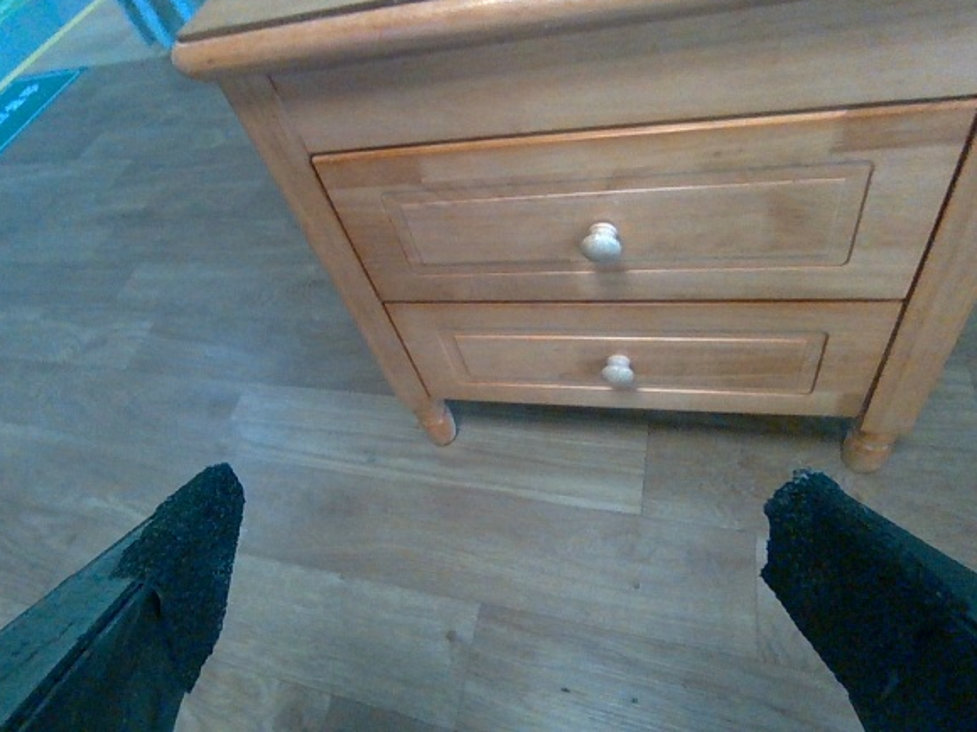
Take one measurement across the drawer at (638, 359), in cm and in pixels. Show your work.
Actual size ≈ 37.2 cm
Edge pixels: (412, 359), (881, 359)
Size in pixels = 881 - 412 = 469 px
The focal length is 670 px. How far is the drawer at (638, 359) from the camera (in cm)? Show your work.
Distance from the camera = focal length · actual size / size in pixels = 670 · 37.2 / 469 = 53.1 cm
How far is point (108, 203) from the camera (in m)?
1.35
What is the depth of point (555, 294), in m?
0.50
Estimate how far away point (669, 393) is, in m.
0.58
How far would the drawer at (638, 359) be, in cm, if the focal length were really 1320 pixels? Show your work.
Distance from the camera = focal length · actual size / size in pixels = 1320 · 37.2 / 469 = 104.7 cm
